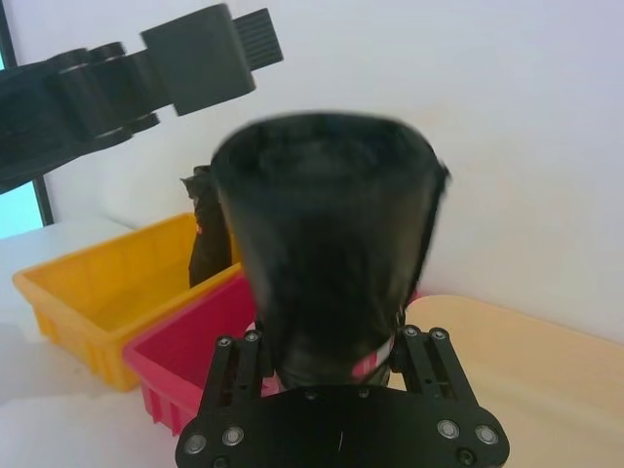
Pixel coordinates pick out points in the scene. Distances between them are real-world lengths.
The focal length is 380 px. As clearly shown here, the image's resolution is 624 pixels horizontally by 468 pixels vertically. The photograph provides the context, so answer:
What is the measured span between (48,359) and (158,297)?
0.441 feet

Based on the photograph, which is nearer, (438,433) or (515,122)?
(438,433)

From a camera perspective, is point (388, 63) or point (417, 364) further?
point (388, 63)

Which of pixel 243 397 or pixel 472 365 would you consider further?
pixel 472 365

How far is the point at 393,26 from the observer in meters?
0.341

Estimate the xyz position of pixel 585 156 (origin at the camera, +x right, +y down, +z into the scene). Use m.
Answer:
(0.217, -0.062, 0.303)

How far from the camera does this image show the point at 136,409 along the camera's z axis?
13.18 inches

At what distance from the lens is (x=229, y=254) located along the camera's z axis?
489 mm

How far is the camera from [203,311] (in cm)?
37.2

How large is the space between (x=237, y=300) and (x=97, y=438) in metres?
0.170

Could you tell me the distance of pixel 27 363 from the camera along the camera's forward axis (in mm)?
377

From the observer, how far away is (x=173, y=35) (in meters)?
0.134

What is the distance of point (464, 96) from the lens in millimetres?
335

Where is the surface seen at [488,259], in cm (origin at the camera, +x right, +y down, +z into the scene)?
(17.4, 2.6, 37.9)

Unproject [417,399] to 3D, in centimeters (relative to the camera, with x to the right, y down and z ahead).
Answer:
(3.1, 4.9, 11.3)

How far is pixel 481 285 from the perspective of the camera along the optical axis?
1.286ft

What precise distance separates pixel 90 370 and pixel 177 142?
32.2cm

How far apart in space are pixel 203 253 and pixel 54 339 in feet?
0.583

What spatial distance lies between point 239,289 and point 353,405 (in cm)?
31.6

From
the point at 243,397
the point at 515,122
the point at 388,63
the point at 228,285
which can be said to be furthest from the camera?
the point at 228,285

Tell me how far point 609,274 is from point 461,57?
0.226 metres

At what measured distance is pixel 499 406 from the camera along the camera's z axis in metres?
0.354

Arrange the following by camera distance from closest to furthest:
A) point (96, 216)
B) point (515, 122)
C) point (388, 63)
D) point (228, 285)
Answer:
point (515, 122)
point (388, 63)
point (228, 285)
point (96, 216)
